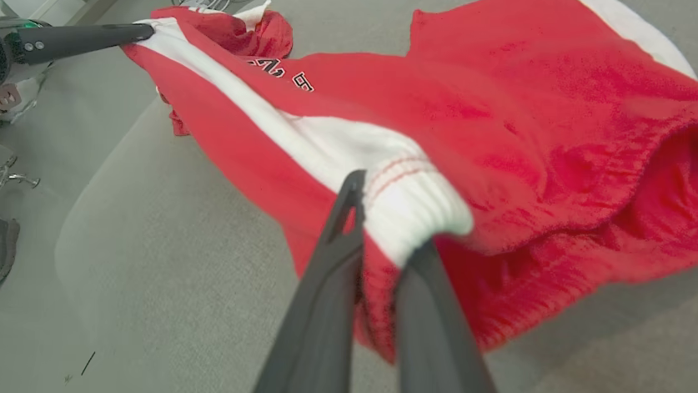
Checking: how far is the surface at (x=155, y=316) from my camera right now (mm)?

374 millimetres.

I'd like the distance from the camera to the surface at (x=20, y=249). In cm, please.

158.6 centimetres.

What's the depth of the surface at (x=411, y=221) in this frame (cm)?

8.1 centimetres.

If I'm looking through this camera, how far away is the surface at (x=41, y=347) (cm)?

118.9 centimetres.

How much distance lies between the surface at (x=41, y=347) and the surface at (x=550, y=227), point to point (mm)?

1429 millimetres.

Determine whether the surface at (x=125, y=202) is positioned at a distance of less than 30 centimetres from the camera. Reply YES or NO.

NO.

